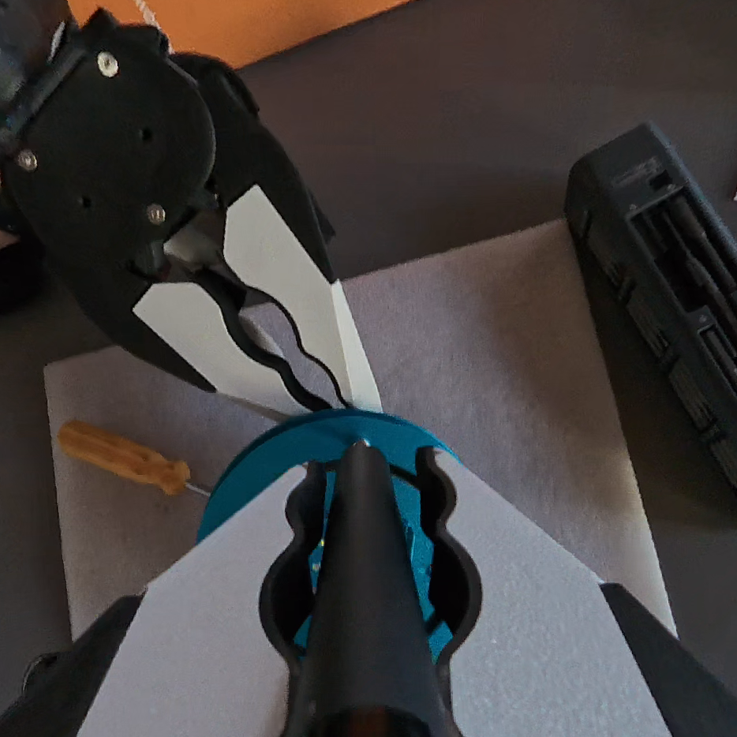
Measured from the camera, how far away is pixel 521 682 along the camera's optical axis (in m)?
0.072

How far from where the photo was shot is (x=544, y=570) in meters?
0.093

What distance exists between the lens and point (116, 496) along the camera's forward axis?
1.044 feet

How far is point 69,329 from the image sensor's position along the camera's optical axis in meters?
0.361

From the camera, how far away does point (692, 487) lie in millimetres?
268

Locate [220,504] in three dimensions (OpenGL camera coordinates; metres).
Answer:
(-0.055, -0.054, -0.234)

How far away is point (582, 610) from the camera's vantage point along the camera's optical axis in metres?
0.084

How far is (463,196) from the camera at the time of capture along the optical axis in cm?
34.2

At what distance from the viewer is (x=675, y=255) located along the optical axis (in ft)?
0.888

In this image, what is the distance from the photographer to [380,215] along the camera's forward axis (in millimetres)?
347
